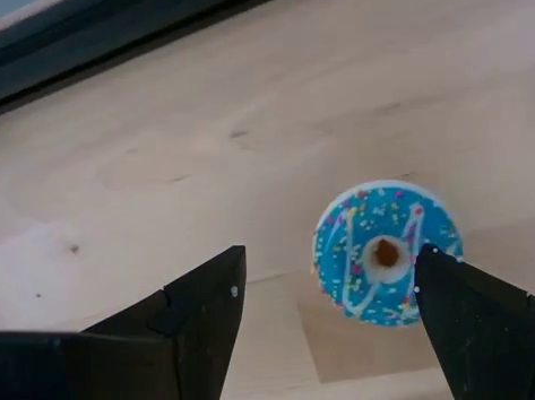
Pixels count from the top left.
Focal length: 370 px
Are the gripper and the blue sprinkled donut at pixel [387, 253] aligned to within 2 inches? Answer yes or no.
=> yes
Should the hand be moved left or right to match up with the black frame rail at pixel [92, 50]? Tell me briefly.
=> From what I can see, left.
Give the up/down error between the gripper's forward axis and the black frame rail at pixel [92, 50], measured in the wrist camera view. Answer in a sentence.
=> Nudge it 2.4 inches up.
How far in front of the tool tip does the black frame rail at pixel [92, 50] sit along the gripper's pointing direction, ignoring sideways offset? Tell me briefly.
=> Close to 1.9 inches.
